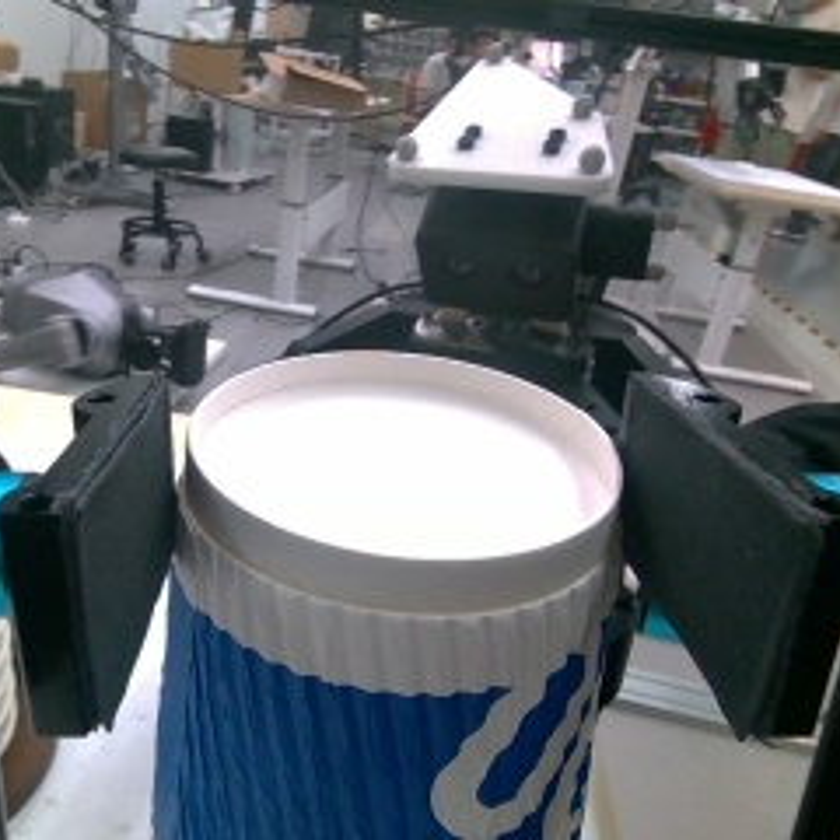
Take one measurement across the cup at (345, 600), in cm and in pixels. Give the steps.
Actual size ≈ 5.3 cm
Edges: (174, 588), (607, 619)
Apparent size = √((607 - 174)² + (619 - 588)²) = 434 px
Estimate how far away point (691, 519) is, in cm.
8.7
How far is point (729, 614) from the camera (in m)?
0.079
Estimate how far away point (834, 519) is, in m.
0.068
